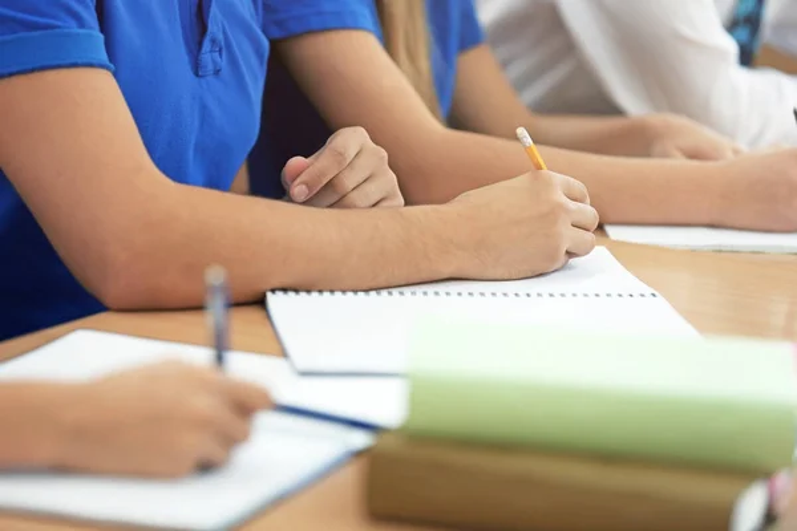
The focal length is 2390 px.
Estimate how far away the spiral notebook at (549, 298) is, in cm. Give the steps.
Endpoints: (281, 345), (658, 293)
Actual size ≈ 27.5 cm
Size in pixels = √((658 - 281)² + (345 - 293)²) = 381 px
Distance from the camera = focal length · actual size / size in pixels = 2390 · 27.5 / 381 = 172.5 cm
